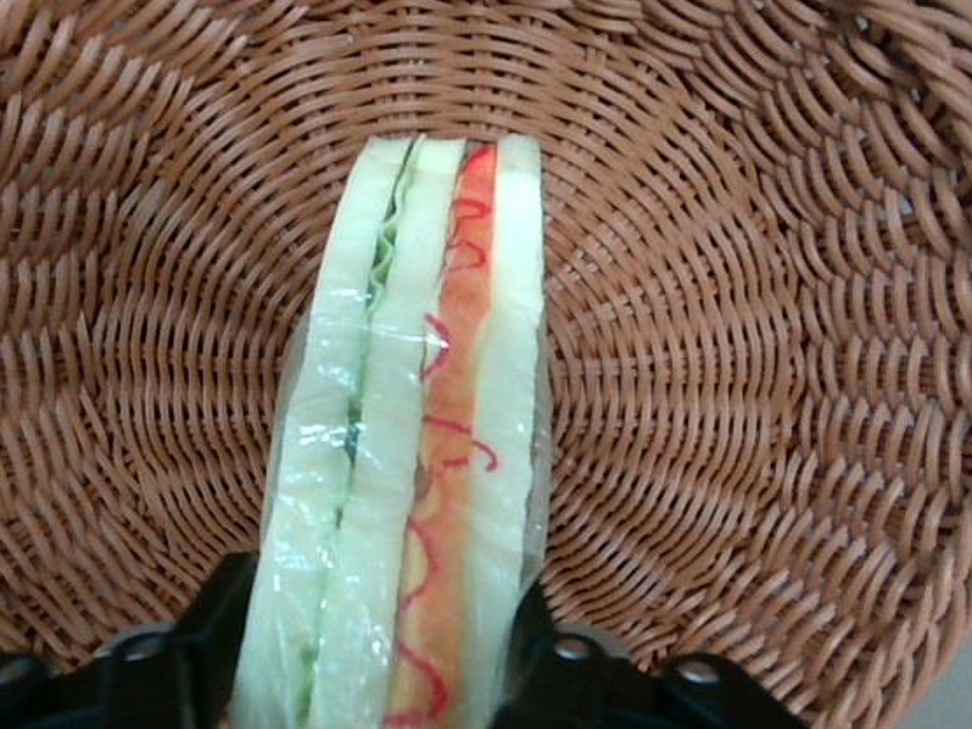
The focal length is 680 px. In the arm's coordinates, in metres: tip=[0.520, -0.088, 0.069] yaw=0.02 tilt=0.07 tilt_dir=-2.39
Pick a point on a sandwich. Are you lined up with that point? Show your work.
Sandwich: at (408, 461)
Going straight down, the gripper lands at: (381, 584)
Gap right in the image ~ 0.010 m
Gap up in the image ~ 0.041 m
Image right, in the arm's axes = (cos(yaw), sin(yaw)) = (cos(0.02), sin(0.02)) = (1.000, 0.020)
Image up, in the arm's axes = (-sin(yaw), cos(yaw)) = (-0.020, 1.000)
Move = gap right * image right + gap up * image up = 0.010 * (1.000, 0.020) + 0.041 * (-0.020, 1.000) = (0.009, 0.041) m
Target = tip + move = (0.520, -0.088) + (0.009, 0.041) = (0.529, -0.047) m
Length of the move = sqrt(0.009**2 + 0.041**2) = 0.042 m
Lined up (within 0.02 m)? 0.042 >= 0.02, so no
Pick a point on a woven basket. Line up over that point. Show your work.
Woven basket: at (76, 286)
Going straight down, the gripper lands at: (381, 584)
Gap right in the image ~ -0.097 m
Gap up in the image ~ 0.067 m
Image right, in the arm's axes = (cos(yaw), sin(yaw)) = (cos(0.02), sin(0.02)) = (1.000, 0.020)
Image up, in the arm's axes = (-sin(yaw), cos(yaw)) = (-0.020, 1.000)
Move = gap right * image right + gap up * image up = -0.097 * (1.000, 0.020) + 0.067 * (-0.020, 1.000) = (-0.098, 0.065) m
Target = tip + move = (0.520, -0.088) + (-0.098, 0.065) = (0.422, -0.023) m
Length of the move = sqrt((-0.098)**2 + 0.065**2) = 0.118 m
Lined up to begin with (within 0.02 m)? 0.118 >= 0.02, so no
